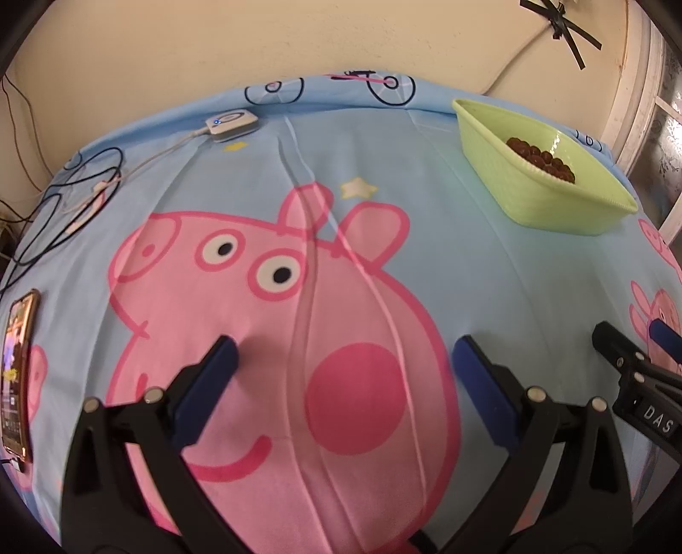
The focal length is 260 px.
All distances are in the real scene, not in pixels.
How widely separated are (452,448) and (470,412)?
0.058 ft

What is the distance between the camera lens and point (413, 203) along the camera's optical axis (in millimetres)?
174

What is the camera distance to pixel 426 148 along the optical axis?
22.9 cm

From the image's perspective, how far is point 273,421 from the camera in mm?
92

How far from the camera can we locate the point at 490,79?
28.5cm

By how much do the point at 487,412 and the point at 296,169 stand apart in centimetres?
20.3

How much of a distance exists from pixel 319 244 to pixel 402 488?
0.13 m

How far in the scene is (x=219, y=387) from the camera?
87 millimetres

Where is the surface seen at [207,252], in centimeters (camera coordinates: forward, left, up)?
(14.7, 8.4, 1.1)

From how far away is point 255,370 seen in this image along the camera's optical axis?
105 millimetres

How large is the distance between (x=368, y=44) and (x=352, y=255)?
1.051 feet

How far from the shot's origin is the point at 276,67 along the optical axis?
0.904 feet

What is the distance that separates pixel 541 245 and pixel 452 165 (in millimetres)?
107

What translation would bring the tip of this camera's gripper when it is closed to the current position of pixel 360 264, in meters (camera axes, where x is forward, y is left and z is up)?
(0.011, -0.009, 0.038)

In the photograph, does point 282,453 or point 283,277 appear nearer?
point 282,453

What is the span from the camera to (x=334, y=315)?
12.3 cm

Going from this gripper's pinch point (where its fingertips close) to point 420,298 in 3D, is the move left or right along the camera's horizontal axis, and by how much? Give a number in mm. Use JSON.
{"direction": "right", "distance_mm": 39}

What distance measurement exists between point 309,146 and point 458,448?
0.25 m

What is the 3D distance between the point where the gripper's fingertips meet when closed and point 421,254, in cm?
6.4

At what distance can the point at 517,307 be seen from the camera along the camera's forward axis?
123mm

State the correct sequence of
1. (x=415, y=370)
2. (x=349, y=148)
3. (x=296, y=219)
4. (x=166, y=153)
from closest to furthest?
(x=415, y=370) → (x=296, y=219) → (x=349, y=148) → (x=166, y=153)

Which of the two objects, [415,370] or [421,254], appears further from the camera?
[421,254]

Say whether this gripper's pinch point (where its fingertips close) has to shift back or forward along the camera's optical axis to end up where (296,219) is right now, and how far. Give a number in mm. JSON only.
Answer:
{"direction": "forward", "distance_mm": 32}

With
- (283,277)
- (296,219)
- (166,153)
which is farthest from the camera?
(166,153)

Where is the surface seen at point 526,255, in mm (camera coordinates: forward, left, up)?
(146, -122, 10)

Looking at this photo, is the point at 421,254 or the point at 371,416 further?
the point at 421,254

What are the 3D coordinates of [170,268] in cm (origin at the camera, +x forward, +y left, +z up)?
(13.9, 10.9, 0.1)
